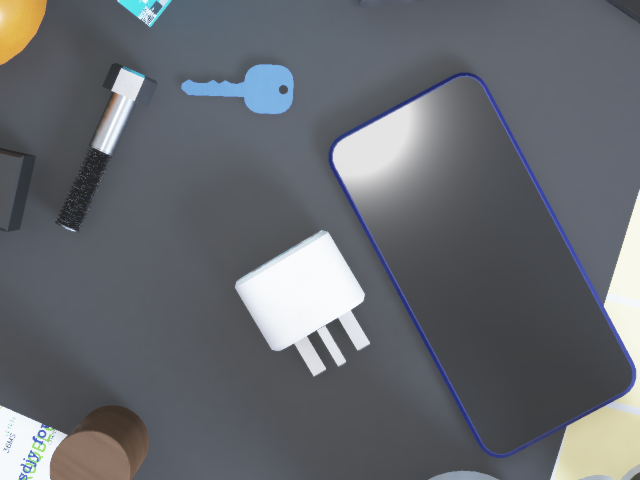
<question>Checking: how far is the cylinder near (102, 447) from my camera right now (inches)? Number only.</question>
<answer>31.5</answer>
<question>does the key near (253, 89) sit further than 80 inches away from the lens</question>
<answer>No</answer>
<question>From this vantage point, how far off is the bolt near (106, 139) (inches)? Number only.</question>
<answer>34.2</answer>
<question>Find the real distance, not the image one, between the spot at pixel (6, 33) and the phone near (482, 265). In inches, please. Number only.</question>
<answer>8.9</answer>
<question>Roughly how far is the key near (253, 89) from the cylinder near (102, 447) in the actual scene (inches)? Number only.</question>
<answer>6.9</answer>
